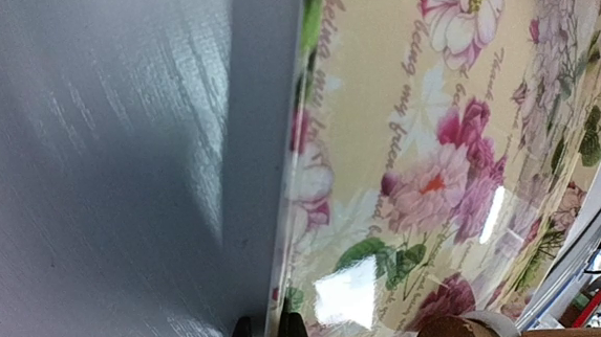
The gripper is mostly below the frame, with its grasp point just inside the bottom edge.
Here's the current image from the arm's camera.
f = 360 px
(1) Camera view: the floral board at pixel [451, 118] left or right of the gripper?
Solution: Right, I think.
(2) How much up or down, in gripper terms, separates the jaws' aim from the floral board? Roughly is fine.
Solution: Go 2 inches up.
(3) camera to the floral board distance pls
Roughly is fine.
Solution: About 3 inches from the camera.
